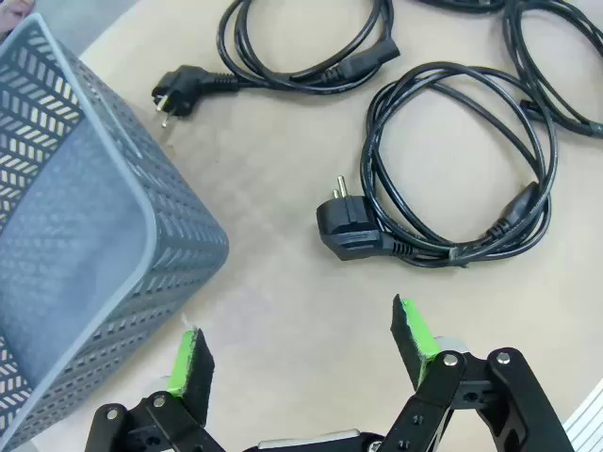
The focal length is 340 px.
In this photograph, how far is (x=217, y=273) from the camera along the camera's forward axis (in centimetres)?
24.8

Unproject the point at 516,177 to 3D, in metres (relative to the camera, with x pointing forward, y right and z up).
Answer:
(0.231, 0.169, 0.042)

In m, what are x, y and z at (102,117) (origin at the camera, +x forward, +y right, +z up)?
(0.142, -0.099, 0.056)

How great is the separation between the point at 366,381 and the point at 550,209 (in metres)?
0.189

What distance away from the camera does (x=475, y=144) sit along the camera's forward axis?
0.236m

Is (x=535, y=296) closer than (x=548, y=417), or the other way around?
(x=548, y=417)

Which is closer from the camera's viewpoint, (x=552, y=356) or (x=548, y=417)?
(x=548, y=417)

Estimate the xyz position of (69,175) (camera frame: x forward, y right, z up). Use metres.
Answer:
(0.269, -0.222, 0.053)

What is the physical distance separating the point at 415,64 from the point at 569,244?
0.645ft

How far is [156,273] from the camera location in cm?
14.0

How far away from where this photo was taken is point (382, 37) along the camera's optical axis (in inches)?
9.60

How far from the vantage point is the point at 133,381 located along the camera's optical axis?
0.810 ft

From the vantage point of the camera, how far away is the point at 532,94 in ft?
0.714

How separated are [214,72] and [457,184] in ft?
0.686

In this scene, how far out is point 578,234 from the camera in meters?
0.221

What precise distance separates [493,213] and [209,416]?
272mm

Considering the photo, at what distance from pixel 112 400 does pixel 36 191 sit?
8.67 inches

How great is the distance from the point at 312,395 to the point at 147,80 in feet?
0.989

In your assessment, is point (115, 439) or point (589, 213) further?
point (589, 213)

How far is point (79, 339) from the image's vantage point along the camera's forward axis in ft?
0.412

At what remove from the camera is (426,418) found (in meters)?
0.073
